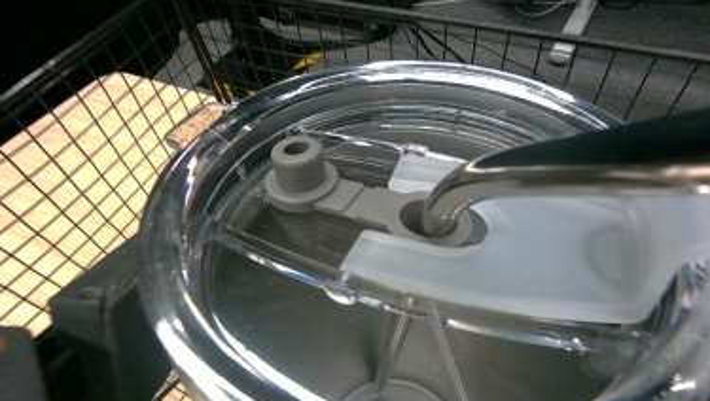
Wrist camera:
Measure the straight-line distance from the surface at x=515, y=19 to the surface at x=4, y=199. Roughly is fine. ~1.7 m
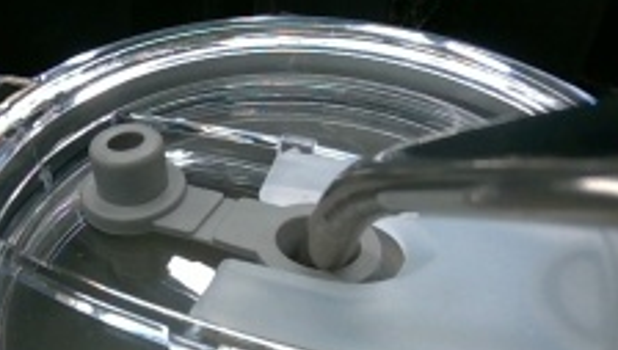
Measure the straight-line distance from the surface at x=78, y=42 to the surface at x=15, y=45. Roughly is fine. ~0.2 m
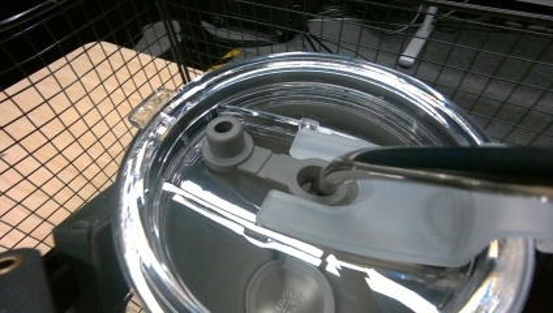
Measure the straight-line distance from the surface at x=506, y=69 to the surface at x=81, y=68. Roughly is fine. ~1.8 m
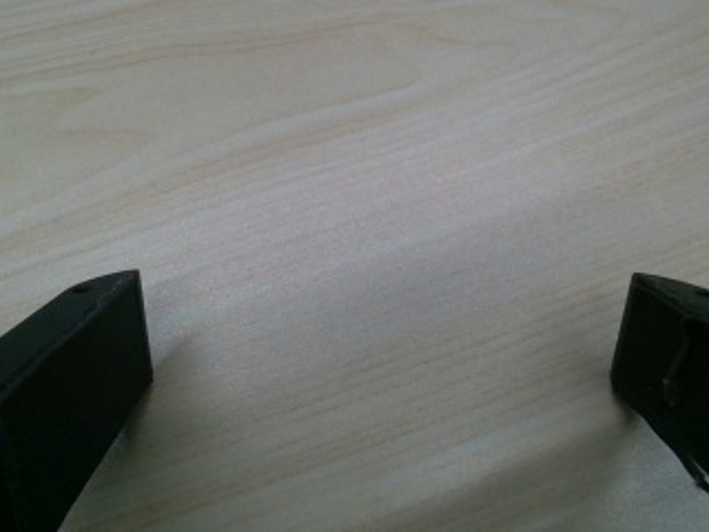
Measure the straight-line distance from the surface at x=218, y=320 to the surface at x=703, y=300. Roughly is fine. ~0.1 m
